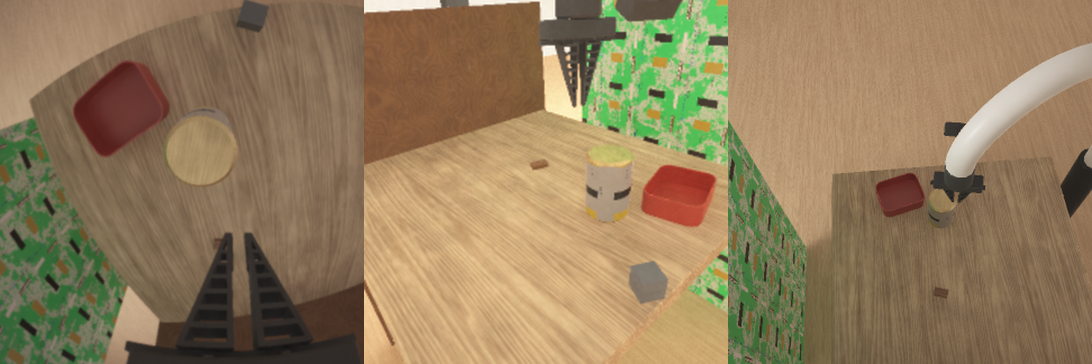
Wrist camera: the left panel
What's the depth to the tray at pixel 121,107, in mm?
299 mm
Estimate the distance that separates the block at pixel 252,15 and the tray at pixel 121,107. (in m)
0.221 m
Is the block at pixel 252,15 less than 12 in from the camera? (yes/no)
yes
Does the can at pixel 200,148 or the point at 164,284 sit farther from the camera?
the point at 164,284
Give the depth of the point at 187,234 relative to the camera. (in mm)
390 mm
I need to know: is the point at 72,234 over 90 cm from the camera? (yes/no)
no
